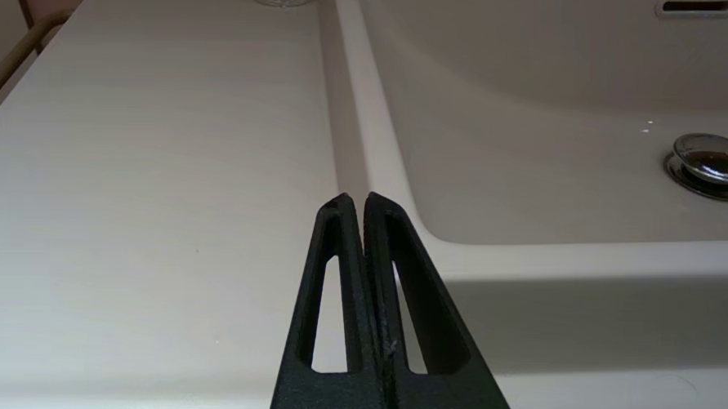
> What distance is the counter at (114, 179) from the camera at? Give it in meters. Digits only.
0.294
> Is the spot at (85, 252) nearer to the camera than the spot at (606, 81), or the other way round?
spot at (85, 252)
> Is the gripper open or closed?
The gripper is closed, with its two fingertips together.
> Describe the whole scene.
A black two-fingered gripper points over a pale countertop beside a white sink. The sink has a shiny metal drain plug on the right and a slot-shaped overflow opening above it. Part of a clear, rounded object shows at the top edge, and the counter is otherwise mostly bare.
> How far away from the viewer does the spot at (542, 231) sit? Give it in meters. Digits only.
0.362
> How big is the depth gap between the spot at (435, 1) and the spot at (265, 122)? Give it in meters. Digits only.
0.101
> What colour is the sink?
The sink is white, though it looks a bit greyish in the dim light.
